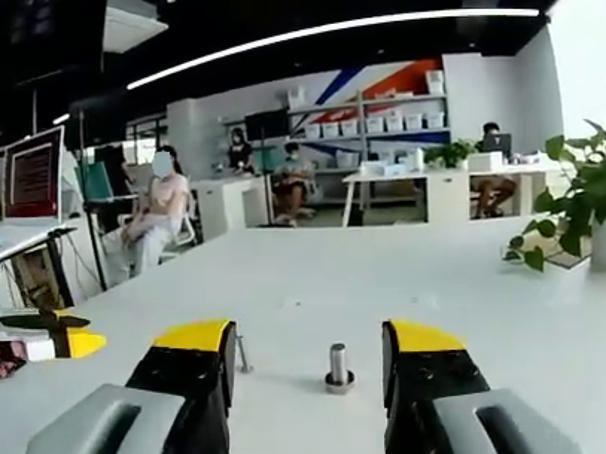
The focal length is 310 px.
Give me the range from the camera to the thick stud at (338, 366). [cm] 34 cm
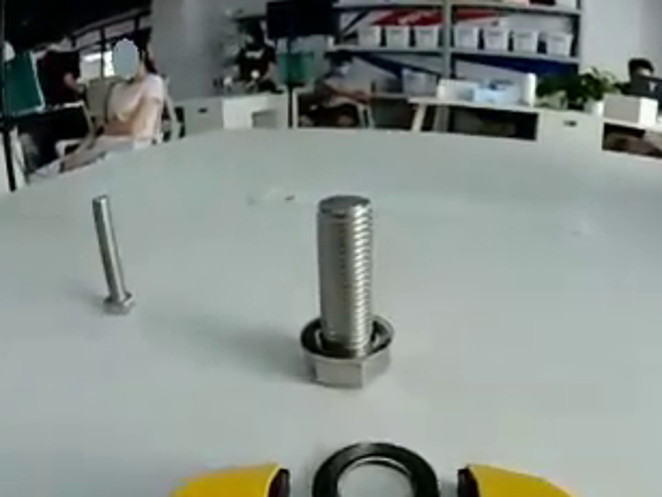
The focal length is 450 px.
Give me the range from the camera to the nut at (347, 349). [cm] 16 cm
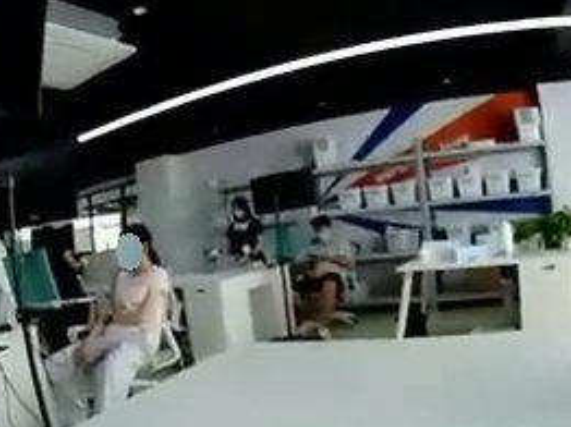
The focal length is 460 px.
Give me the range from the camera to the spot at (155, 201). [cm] 552 cm
